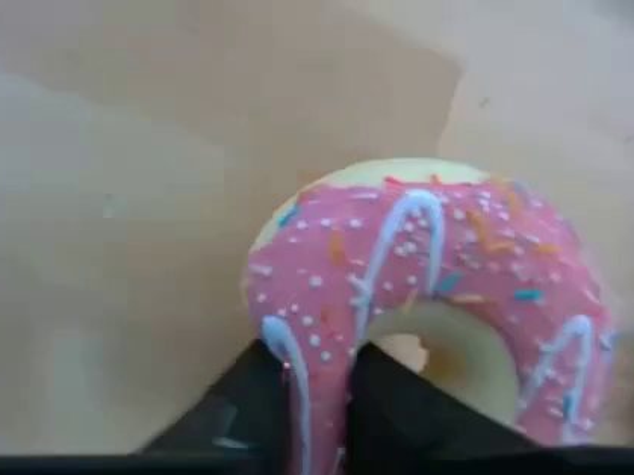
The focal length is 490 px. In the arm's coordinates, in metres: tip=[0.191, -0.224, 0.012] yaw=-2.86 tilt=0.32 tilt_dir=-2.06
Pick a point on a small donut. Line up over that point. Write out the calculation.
Small donut: pixel (415, 247)
Spot straight below the gripper: (292, 329)
Gap right in the image: about 0.010 m
Gap up in the image: about 0.025 m
Image right, in the arm's axes = (cos(yaw), sin(yaw)) = (cos(-2.86), sin(-2.86)) = (-0.961, -0.278)
Image up, in the arm's axes = (-sin(yaw), cos(yaw)) = (0.278, -0.961)
Move = gap right * image right + gap up * image up = 0.010 * (-0.961, -0.278) + 0.025 * (0.278, -0.961) = (-0.003, -0.027) m
Goal = tip + move = (0.191, -0.224) + (-0.003, -0.027) = (0.188, -0.251) m
Length of the move = sqrt((-0.003)^2 + (-0.027)^2) = 0.027 m
Lined up already (within 0.02 m)? 0.027 >= 0.02, so no
